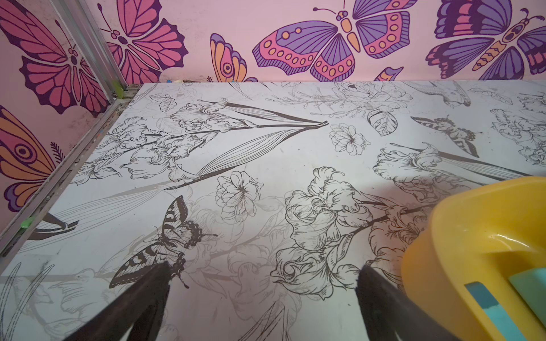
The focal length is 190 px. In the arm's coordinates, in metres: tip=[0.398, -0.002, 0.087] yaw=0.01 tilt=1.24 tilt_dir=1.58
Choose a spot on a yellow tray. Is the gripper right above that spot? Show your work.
Yellow tray: pixel (482, 242)
Going straight down, the gripper lands at: (267, 310)
Offset right in the picture ≈ 0.204 m
Offset up in the picture ≈ 0.048 m
Picture right, in the arm's axes = (cos(yaw), sin(yaw)) = (cos(0.01), sin(0.01)) = (1.000, 0.010)
Picture up, in the arm's axes = (-sin(yaw), cos(yaw)) = (-0.010, 1.000)
Move = offset right × picture right + offset up × picture up = 0.204 × (1.000, 0.010) + 0.048 × (-0.010, 1.000) = (0.204, 0.050) m
Goal = tip + move = (0.398, -0.002) + (0.204, 0.050) = (0.602, 0.048) m
Length of the move = √(0.204² + 0.050²) = 0.210 m
Lined up (within 0.02 m)? 0.210 ≥ 0.02, so no
